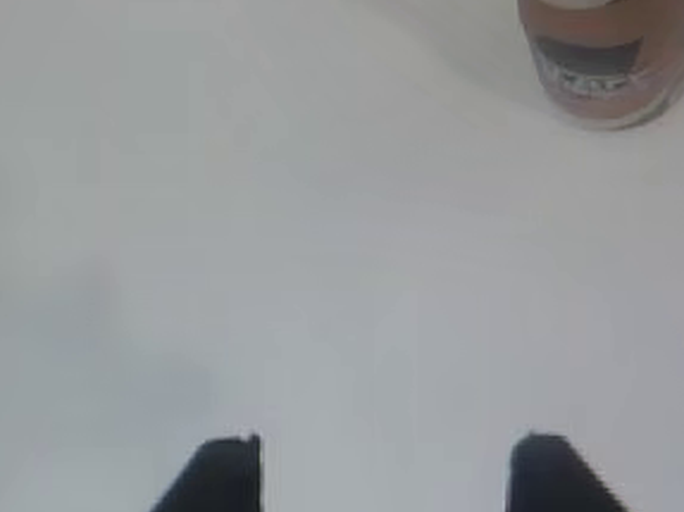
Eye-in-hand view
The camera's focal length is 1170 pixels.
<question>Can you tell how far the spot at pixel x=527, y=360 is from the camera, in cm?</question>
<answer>43.1 cm.</answer>
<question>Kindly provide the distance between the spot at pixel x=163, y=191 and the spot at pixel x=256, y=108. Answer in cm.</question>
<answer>5.2 cm.</answer>
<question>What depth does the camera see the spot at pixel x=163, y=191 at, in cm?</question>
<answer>48.6 cm.</answer>
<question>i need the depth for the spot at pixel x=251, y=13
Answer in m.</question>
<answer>0.490 m.</answer>
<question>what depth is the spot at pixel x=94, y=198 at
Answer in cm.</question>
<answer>49.4 cm.</answer>
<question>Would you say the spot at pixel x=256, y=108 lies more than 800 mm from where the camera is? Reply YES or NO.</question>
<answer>NO.</answer>
